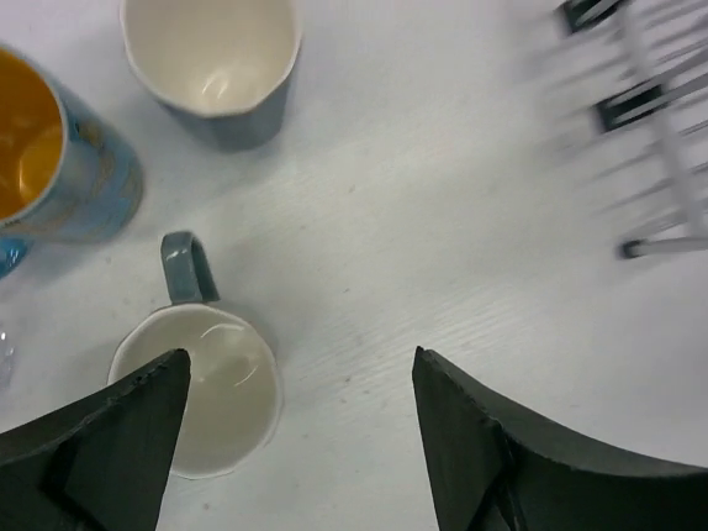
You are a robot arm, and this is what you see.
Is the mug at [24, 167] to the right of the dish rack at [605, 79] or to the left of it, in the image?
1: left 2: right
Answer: 1
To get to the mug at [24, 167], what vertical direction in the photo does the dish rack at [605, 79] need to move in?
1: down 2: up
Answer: 1
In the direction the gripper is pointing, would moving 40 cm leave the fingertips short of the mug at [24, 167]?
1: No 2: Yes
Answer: 1
